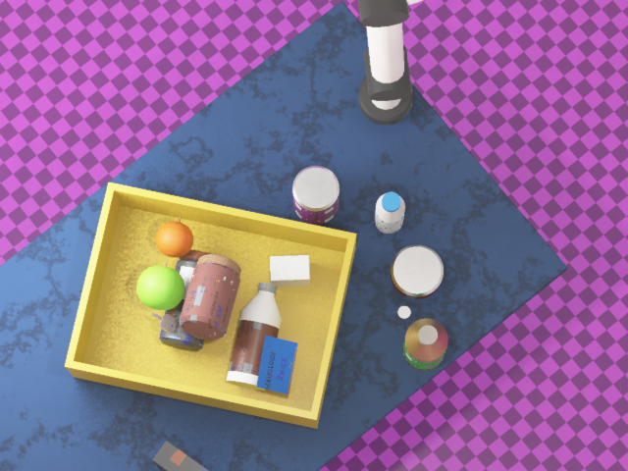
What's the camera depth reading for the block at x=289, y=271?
~3.49 m.
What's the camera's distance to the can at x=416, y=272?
~3.52 m.
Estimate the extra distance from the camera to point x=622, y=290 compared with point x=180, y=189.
~0.67 m.
